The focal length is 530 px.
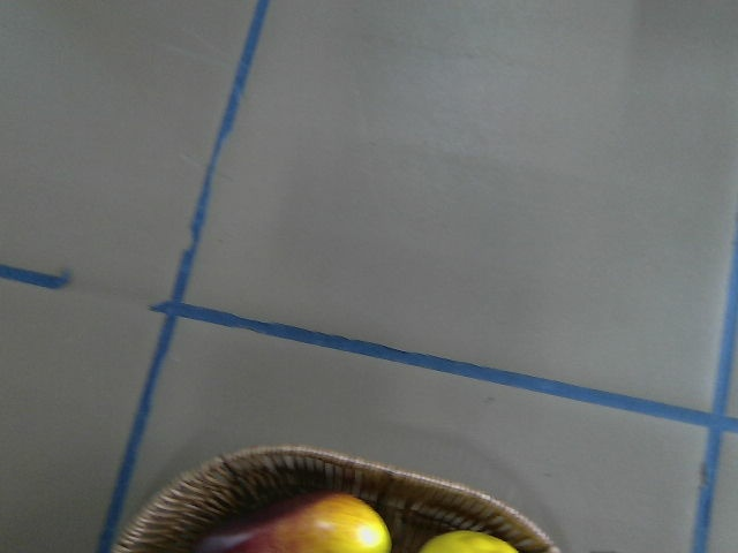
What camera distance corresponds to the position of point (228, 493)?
1.165 ft

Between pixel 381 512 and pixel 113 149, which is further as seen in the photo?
pixel 113 149

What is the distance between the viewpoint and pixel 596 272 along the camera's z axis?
15.58 inches

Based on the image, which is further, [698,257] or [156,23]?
[156,23]

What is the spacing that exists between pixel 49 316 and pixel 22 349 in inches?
1.23

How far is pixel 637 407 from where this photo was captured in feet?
1.25

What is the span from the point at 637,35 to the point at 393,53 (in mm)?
194

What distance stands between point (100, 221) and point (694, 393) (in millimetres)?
460

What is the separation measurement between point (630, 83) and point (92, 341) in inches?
18.05

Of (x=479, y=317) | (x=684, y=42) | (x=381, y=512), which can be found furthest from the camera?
(x=684, y=42)

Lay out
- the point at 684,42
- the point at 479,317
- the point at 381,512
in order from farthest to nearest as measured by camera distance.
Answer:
the point at 684,42 → the point at 479,317 → the point at 381,512

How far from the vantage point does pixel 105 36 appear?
1.438ft

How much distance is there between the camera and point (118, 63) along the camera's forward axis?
43.4 centimetres

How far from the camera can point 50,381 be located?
397 mm

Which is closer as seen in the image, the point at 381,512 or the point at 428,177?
the point at 381,512

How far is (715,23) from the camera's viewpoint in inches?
16.66

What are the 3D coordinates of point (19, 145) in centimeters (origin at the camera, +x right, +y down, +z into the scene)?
(-28.2, -10.4, 42.6)

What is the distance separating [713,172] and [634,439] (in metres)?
0.21

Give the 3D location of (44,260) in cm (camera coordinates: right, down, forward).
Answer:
(-25.2, -1.1, 41.1)

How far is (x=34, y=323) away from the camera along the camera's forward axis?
404mm

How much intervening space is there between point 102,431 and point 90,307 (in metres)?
0.09

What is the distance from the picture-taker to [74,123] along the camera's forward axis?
0.43 m

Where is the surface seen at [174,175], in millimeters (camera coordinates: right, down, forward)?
(-153, -78, 418)
